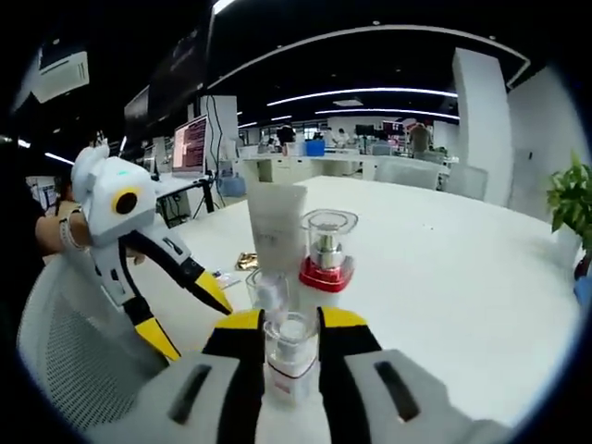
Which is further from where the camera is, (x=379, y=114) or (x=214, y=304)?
(x=379, y=114)

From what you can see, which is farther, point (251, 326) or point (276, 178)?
point (276, 178)

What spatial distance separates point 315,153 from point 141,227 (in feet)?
9.850

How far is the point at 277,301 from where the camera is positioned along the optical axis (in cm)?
14.3

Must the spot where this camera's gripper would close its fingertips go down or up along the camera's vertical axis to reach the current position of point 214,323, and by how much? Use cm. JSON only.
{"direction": "down", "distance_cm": 8.9}

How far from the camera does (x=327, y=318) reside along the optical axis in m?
0.089

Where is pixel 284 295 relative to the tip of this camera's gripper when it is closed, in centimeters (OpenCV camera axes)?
(-1.8, 0.3, 1.8)

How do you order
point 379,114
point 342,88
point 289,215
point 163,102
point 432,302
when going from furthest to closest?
point 379,114
point 342,88
point 163,102
point 432,302
point 289,215

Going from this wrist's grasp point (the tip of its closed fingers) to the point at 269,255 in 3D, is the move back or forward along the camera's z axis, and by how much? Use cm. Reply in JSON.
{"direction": "forward", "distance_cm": 3.7}

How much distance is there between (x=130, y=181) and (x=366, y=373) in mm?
184

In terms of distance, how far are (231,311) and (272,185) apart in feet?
0.403

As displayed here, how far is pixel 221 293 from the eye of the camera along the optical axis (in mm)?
168

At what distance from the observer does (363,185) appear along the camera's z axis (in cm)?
95.0

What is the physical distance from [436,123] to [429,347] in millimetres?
5610

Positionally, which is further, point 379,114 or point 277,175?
point 379,114

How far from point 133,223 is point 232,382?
166mm

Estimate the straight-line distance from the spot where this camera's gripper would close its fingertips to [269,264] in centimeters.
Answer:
5.4

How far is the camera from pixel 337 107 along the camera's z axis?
15.687 feet

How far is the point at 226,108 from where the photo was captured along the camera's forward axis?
4159 mm

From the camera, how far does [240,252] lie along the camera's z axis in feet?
1.354

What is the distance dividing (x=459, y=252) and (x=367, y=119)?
5451 millimetres

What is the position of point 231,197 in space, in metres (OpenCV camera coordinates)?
(-1.190, -0.467, 3.615)

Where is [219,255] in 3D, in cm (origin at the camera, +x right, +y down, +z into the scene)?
(-16.4, 7.6, 40.7)

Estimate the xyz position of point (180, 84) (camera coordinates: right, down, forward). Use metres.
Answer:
(-0.397, -0.484, 0.473)

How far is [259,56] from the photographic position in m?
2.553

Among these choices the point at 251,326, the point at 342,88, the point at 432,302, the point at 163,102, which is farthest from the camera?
the point at 342,88

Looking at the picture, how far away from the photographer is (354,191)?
833 mm
